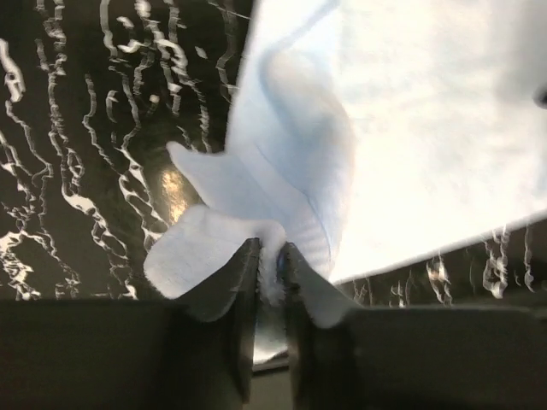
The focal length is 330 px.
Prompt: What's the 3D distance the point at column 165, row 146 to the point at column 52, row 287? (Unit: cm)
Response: Roughly 18.3 centimetres

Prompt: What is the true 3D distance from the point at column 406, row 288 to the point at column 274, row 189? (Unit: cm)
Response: Roughly 17.6 centimetres

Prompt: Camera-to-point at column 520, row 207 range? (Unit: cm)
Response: Roughly 33.8 centimetres

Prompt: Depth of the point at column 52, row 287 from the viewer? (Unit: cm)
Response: Roughly 32.9 centimetres

